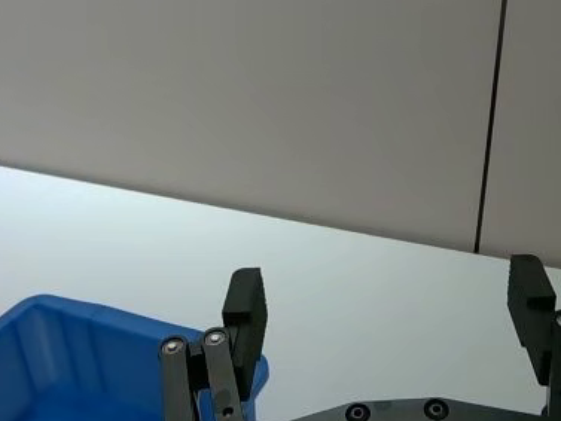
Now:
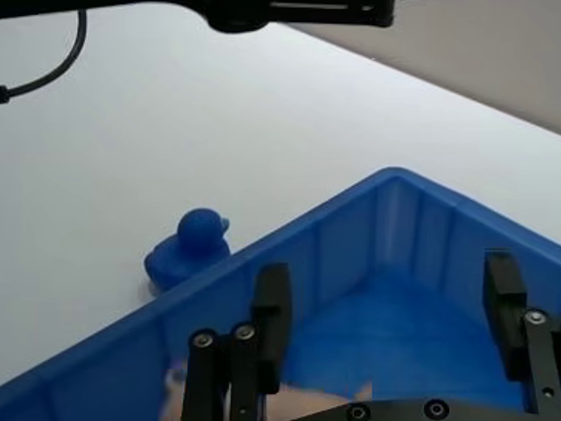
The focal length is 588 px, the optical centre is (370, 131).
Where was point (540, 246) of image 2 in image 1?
[163, 332]
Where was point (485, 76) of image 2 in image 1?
[165, 172]
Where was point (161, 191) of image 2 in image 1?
out of view
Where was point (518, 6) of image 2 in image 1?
[173, 108]
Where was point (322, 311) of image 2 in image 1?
out of view
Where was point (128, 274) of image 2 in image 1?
out of view
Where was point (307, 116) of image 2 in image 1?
out of view
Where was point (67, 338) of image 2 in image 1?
out of view
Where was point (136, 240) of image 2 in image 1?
out of view
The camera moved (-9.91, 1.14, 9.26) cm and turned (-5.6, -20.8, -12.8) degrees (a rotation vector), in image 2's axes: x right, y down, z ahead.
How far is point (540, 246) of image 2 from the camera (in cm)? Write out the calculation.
In image 1: (163, 332)
Lens distortion: small
Corrected for the turn = (163, 332) rotated by (5.6, 20.8, 12.8) degrees = (356, 235)
Parallax in x = 356 - 540 = -184 px
Pixels from centre = 356 - 370 = -14 px
Depth = (focal length * move right - pixels from centre * move ahead) / parallax = (588 * (-9.91) - (-14) * 9.26) / (-184) = (-5827.08 - (-129.64)) / (-184) = -5697.44 / (-184) = 31.0 cm
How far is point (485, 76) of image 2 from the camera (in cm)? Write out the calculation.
In image 1: (165, 172)
Lens distortion: small
Corrected for the turn = (165, 172) rotated by (5.6, 20.8, 12.8) degrees = (387, 93)
Parallax in x = 387 - 485 = -98 px
Pixels from centre = 387 - 370 = 17 px
Depth = (focal length * move right - pixels from centre * move ahead) / parallax = (588 * (-9.91) - 17 * 9.26) / (-98) = (-5827.08 - 157.42) / (-98) = -5984.5 / (-98) = 61.1 cm
